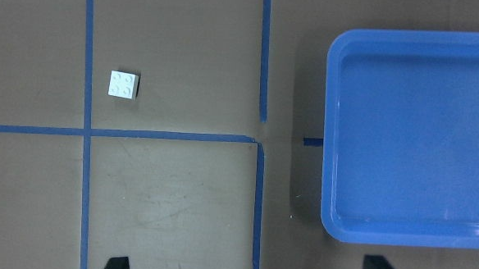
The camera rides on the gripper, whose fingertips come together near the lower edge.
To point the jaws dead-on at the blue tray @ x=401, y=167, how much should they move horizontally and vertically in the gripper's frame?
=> right by 9.0 inches, down by 1.5 inches
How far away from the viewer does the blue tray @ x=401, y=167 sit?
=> approx. 19.7 inches
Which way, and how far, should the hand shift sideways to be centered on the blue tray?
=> right by 9.0 inches
